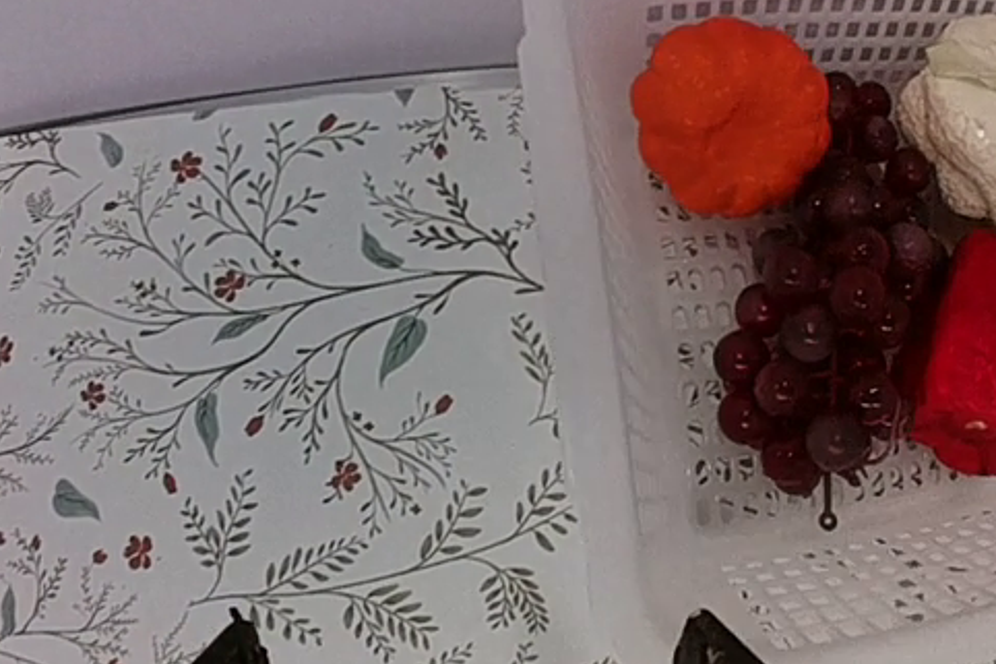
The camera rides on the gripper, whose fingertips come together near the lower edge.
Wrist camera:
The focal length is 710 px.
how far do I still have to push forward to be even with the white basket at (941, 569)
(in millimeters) 67
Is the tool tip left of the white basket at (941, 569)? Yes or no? yes
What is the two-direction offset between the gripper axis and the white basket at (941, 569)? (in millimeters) right 163; down 79
